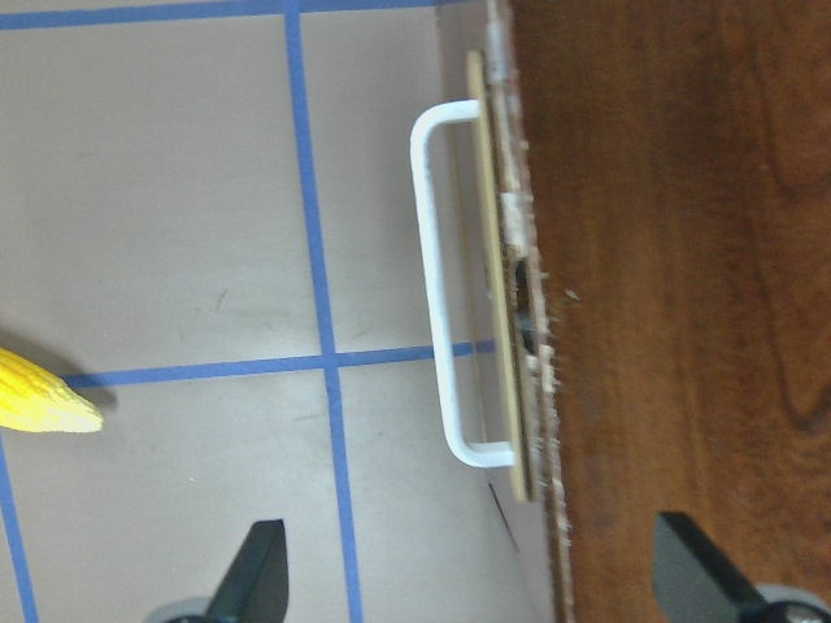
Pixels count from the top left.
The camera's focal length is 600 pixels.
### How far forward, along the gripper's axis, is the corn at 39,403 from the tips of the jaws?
0.214 metres.

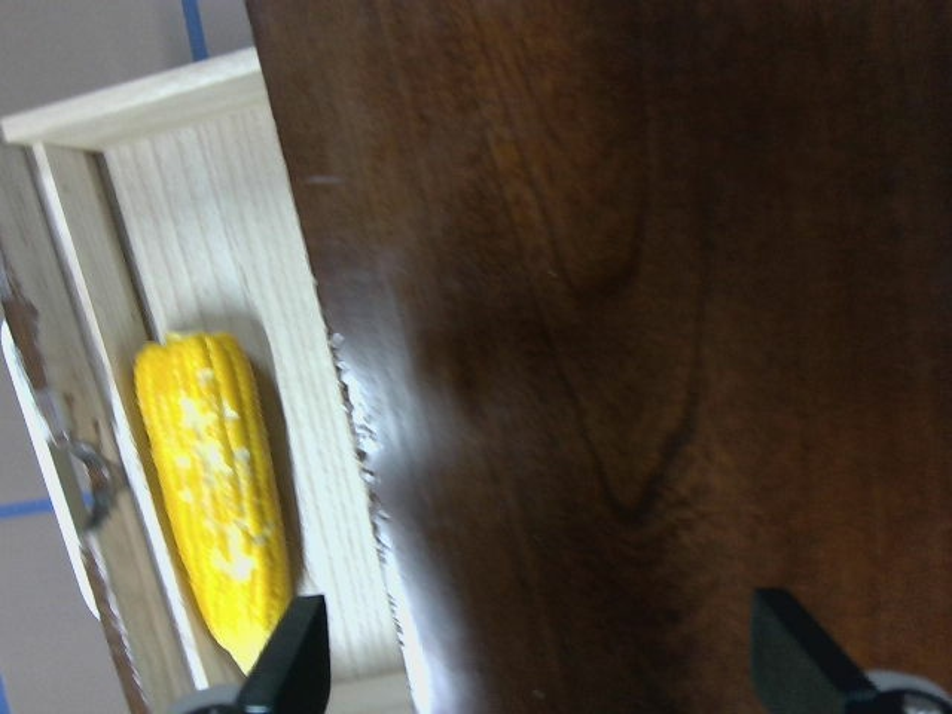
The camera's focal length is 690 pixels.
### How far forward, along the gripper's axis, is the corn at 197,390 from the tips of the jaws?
0.145 metres.

